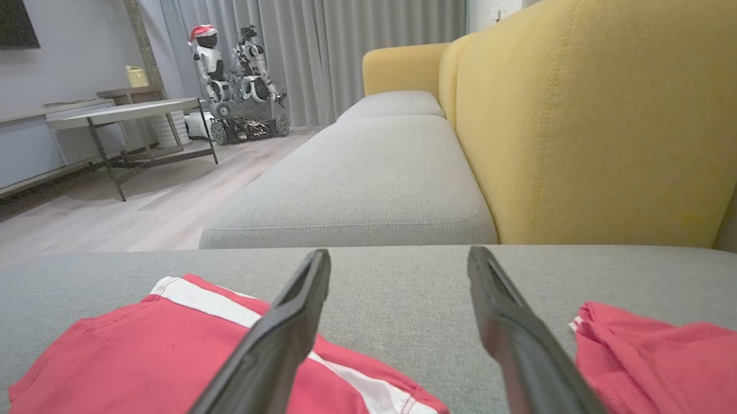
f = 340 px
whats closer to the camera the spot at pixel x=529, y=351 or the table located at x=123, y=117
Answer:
the spot at pixel x=529, y=351
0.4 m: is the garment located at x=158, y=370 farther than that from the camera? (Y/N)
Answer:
N
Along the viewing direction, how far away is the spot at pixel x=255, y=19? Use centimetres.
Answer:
354.4 cm
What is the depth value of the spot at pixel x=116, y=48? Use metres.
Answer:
2.998 m
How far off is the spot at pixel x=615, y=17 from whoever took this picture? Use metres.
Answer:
0.387 m
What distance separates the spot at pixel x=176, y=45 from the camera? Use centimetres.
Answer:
367.4 cm
